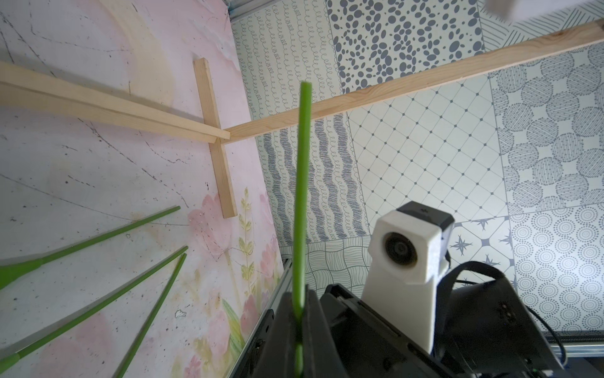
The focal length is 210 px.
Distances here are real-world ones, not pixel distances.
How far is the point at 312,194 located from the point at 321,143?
14.6 centimetres

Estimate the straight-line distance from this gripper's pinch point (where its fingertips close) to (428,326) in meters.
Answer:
0.10

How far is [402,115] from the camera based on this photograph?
1.863 ft

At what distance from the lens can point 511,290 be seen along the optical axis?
15.9cm

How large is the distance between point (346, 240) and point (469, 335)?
1.593 feet

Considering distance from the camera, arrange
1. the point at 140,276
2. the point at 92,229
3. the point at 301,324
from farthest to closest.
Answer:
the point at 140,276, the point at 92,229, the point at 301,324

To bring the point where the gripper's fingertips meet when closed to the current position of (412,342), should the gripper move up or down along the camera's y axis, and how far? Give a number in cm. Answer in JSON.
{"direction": "down", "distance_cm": 4.7}

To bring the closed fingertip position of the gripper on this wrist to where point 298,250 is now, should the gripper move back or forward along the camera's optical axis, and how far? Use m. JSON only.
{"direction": "back", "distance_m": 0.018}

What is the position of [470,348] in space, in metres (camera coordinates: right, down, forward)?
(0.134, 0.119, 0.164)

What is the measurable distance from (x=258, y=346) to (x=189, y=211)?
269 millimetres

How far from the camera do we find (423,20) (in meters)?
0.53

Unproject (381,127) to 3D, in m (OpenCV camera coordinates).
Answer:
(0.232, -0.145, 0.584)

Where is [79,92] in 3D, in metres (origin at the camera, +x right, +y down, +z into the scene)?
(-0.170, -0.067, 0.165)

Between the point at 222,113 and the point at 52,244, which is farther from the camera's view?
the point at 222,113

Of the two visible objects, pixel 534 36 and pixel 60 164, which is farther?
pixel 534 36

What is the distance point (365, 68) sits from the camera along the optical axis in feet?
1.90

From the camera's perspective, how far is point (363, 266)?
646 millimetres

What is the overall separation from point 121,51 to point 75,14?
0.04m

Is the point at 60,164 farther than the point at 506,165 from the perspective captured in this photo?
No

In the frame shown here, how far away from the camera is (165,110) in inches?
11.99

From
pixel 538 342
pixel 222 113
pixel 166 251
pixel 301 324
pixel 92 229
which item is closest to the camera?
pixel 301 324

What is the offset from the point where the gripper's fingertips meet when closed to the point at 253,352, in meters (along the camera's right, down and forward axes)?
(-0.077, 0.226, 0.275)

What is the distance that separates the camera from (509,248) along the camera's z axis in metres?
0.55

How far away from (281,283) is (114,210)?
450 millimetres

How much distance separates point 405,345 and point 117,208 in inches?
10.93

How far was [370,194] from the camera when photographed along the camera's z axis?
0.61 meters

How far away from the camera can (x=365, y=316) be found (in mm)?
150
